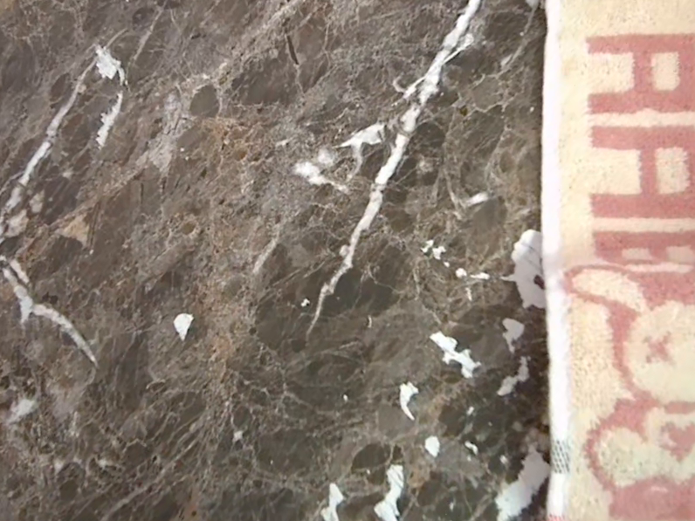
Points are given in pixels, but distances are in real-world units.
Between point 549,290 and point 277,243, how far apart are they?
114 millimetres

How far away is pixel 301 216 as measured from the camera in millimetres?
259

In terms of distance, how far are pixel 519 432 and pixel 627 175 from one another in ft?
0.340

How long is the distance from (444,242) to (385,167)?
0.135 feet

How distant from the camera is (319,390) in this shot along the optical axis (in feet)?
0.784

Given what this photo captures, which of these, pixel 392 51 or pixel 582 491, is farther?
pixel 392 51

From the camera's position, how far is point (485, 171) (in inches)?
9.83

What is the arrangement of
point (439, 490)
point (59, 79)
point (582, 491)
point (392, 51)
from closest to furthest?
point (582, 491) → point (439, 490) → point (392, 51) → point (59, 79)

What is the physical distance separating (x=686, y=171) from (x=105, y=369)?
25.3 centimetres

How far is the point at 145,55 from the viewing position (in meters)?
0.297

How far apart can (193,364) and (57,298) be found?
3.02 inches

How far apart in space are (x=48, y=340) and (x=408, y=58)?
0.674ft

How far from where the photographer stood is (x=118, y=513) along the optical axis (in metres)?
0.241

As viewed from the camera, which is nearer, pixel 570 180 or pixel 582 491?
pixel 582 491

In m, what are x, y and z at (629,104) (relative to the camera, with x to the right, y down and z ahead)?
(0.115, -0.061, 0.244)

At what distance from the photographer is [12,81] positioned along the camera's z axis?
309mm

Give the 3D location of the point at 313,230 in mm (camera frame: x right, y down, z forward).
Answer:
(-16, -13, 256)

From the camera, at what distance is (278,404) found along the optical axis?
9.47 inches

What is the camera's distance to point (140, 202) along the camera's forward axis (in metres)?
0.276

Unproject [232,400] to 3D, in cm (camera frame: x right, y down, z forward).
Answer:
(-4.8, 5.3, 24.4)

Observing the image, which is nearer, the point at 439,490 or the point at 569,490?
the point at 569,490

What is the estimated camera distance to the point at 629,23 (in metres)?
0.252

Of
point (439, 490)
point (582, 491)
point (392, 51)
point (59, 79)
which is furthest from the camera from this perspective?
point (59, 79)
